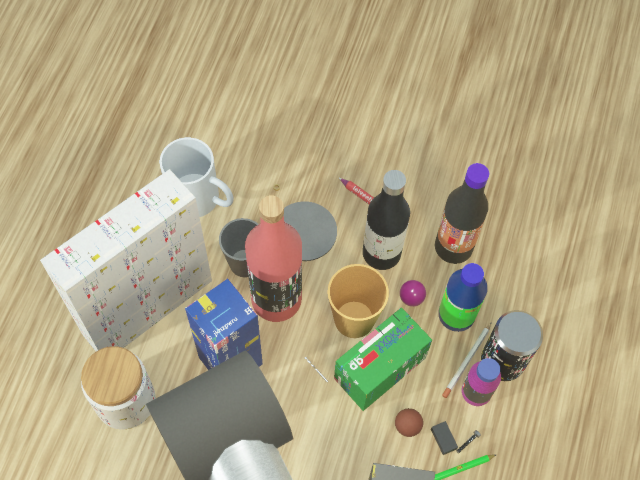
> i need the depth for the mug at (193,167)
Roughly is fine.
Roughly 1.6 m
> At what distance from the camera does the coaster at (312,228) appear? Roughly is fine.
Roughly 1.6 m
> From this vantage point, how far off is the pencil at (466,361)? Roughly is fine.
Roughly 1.5 m
